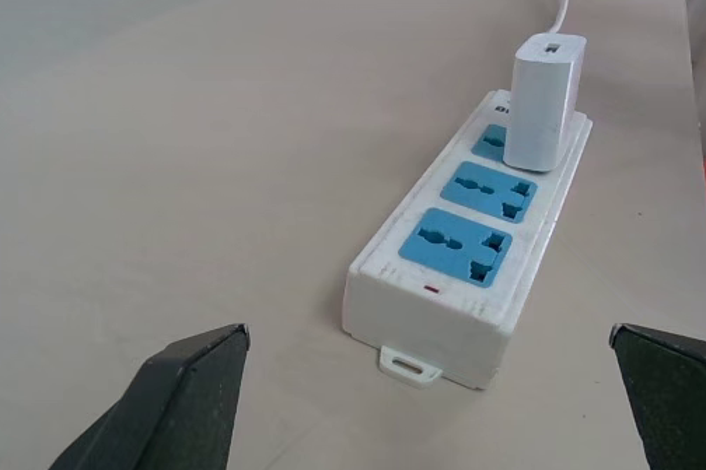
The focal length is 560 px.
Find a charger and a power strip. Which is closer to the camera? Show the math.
Charger: pixel (549, 56), depth ~ 21.1 cm
Power strip: pixel (437, 286), depth ~ 17.7 cm
Comparison: 17.7 < 21.1
Closer to the camera: power strip
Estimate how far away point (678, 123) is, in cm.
35.8
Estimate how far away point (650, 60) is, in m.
0.434
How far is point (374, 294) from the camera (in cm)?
18.2
